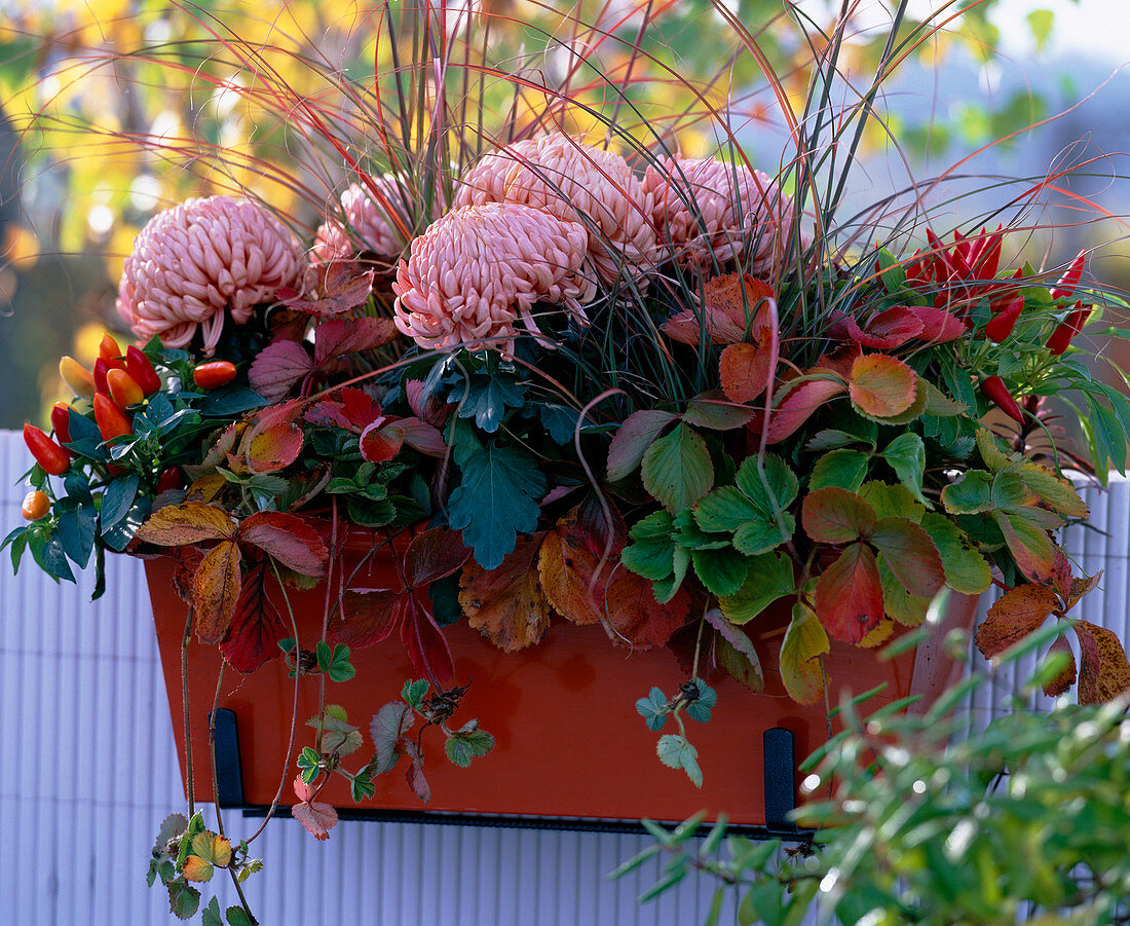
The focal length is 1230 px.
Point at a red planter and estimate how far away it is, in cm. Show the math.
Location: (524, 717)
Endpoints: (168, 695), (937, 689)
Size in the image = √((937 - 168)² + (695 - 689)²) = 769 px
Actual size ≈ 54.9 cm
Distance = focal length × actual size / size in the image = 1230 × 54.9 / 769 = 87.8 cm
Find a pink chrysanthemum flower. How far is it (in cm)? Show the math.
Location: (573, 195)
Endpoints: (487, 155), (656, 241)
Size in the image = √((656 - 487)² + (241 - 155)²) = 190 px
Actual size ≈ 13.9 cm
Distance = focal length × actual size / size in the image = 1230 × 13.9 / 190 = 90.0 cm
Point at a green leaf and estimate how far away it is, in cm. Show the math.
Location: (495, 499)
Endpoints: (483, 566), (506, 447)
Size in the image = √((506 - 483)² + (566 - 447)²) = 121 px
Actual size ≈ 8.1 cm
Distance = focal length × actual size / size in the image = 1230 × 8.1 / 121 = 82.3 cm
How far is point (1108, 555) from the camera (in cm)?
100.6
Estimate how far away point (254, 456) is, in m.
0.83
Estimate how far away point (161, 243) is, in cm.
94.1
